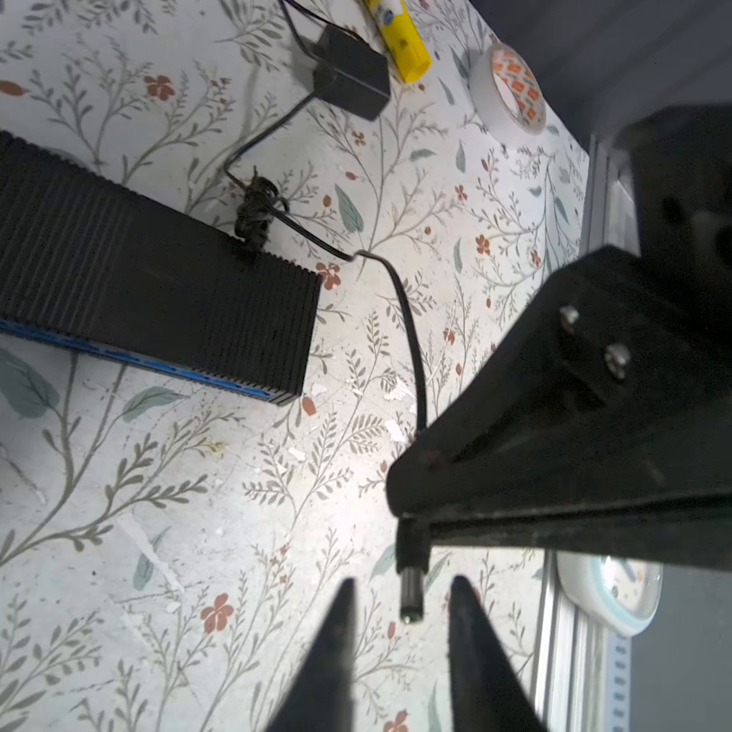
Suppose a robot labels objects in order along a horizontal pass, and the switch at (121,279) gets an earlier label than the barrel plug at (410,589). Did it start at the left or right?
left
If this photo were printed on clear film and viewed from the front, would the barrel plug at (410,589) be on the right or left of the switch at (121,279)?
right
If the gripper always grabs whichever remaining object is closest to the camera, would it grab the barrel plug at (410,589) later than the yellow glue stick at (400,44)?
no
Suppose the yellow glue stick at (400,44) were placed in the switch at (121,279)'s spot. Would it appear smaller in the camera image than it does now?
no
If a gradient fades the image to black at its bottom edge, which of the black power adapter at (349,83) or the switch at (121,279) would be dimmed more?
the switch
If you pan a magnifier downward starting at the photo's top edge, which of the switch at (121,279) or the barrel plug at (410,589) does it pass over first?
the switch
